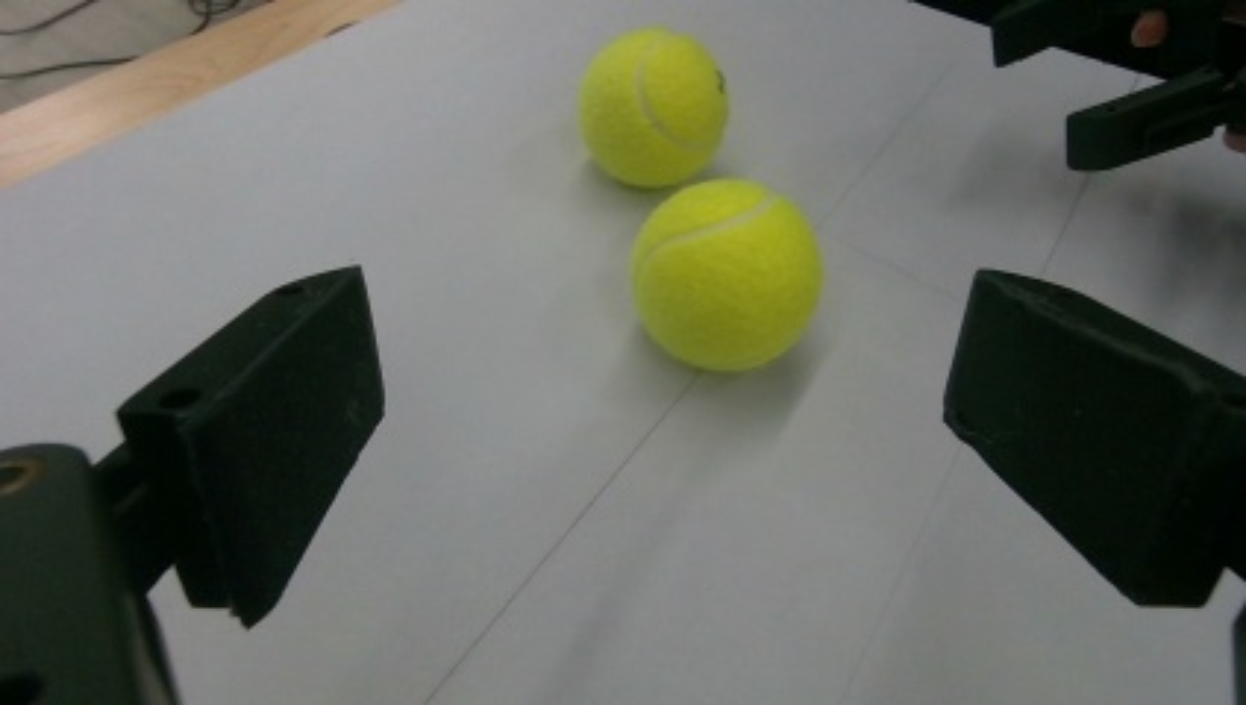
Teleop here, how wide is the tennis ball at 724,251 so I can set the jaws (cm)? 6.2 centimeters
